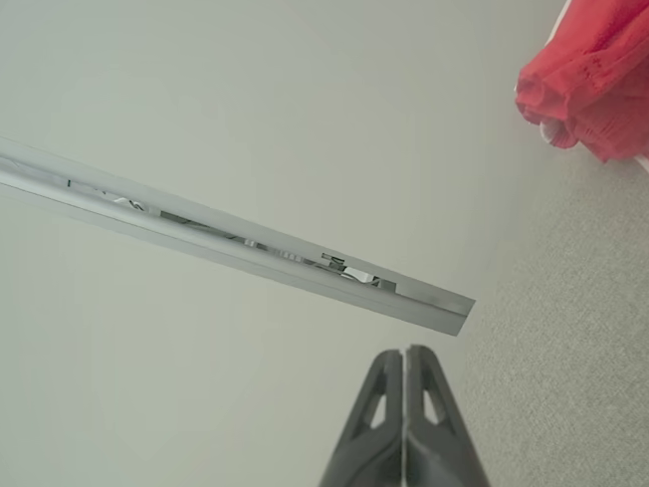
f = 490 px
Out of pixel x=608, y=218 and pixel x=485, y=425, closest to the camera is pixel x=608, y=218.
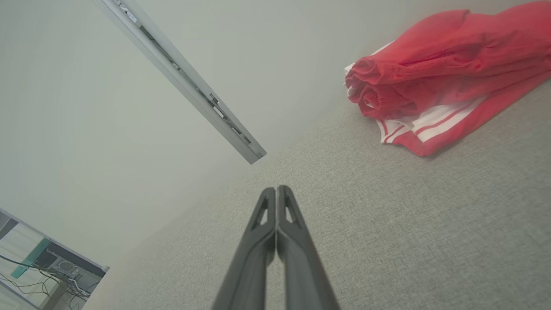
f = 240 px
Out of pixel x=218, y=12 and pixel x=224, y=151, closest to the camera is pixel x=218, y=12.
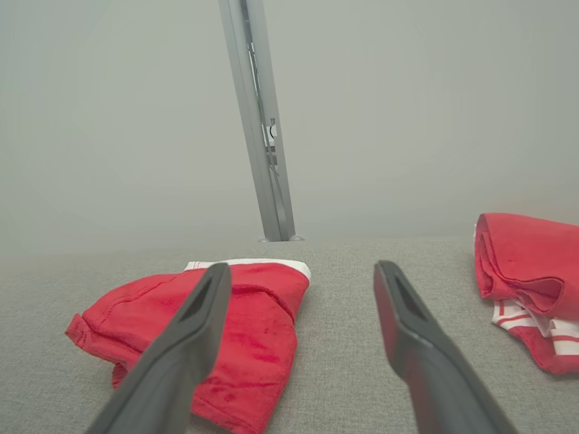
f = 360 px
Out of pixel x=295, y=80 and pixel x=537, y=268, closest to the camera is pixel x=537, y=268.
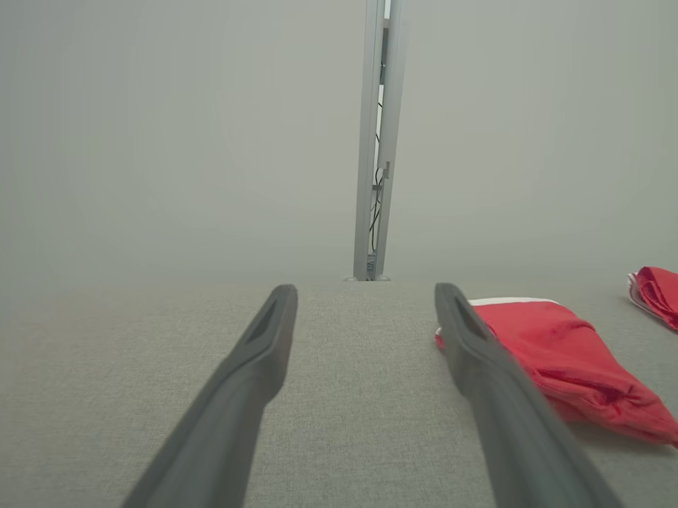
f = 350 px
Out of pixel x=75, y=420 and pixel x=132, y=99, closest to the camera is pixel x=75, y=420.
